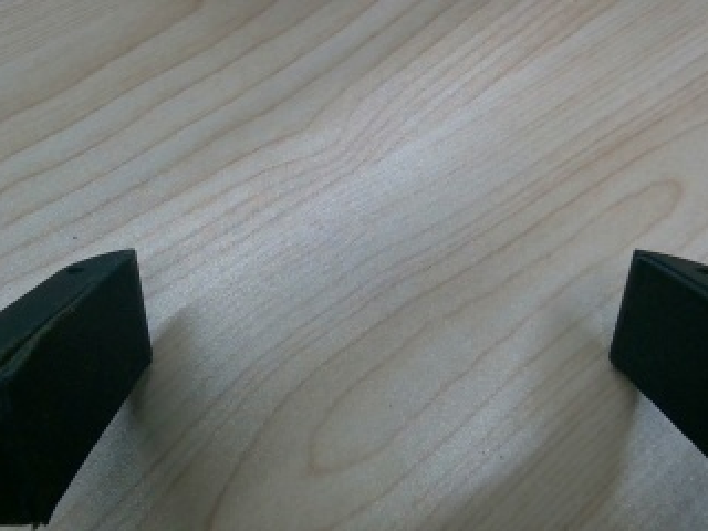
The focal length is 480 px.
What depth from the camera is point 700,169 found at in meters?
0.12

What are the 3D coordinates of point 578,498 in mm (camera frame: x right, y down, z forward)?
(41, 43, 89)

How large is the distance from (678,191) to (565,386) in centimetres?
6.0

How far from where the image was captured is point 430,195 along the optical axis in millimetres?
115

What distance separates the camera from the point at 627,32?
0.14m

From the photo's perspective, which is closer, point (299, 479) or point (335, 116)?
point (299, 479)

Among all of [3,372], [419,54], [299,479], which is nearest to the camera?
[3,372]

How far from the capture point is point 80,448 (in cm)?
6.6

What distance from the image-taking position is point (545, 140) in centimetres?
12.3

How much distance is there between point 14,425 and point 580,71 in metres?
0.15

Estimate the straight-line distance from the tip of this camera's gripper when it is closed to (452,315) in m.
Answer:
0.02

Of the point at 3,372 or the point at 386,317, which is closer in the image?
the point at 3,372

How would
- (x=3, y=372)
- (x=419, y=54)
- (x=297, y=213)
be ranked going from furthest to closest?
(x=419, y=54) > (x=297, y=213) > (x=3, y=372)

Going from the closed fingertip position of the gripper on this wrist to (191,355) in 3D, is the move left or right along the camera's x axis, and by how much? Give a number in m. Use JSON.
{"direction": "left", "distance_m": 0.040}

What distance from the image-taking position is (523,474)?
0.297ft

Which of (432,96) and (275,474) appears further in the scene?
(432,96)

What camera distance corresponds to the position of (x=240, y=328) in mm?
100

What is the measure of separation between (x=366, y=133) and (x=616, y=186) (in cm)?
6.3

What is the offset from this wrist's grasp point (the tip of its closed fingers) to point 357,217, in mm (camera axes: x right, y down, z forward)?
(-6, -13, 0)

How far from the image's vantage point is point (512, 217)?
11.4 centimetres

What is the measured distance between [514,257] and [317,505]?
6.6 cm

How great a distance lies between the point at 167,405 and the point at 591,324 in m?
0.09

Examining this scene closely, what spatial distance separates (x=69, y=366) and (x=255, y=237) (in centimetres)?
5.3

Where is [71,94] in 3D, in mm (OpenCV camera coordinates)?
(-75, -46, 125)

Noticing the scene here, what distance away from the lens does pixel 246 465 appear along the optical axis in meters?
0.09

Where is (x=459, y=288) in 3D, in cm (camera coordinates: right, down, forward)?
(2.3, 0.5, 10.6)

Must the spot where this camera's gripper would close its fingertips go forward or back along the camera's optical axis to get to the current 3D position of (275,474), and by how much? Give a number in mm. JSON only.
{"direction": "back", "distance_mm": 23}
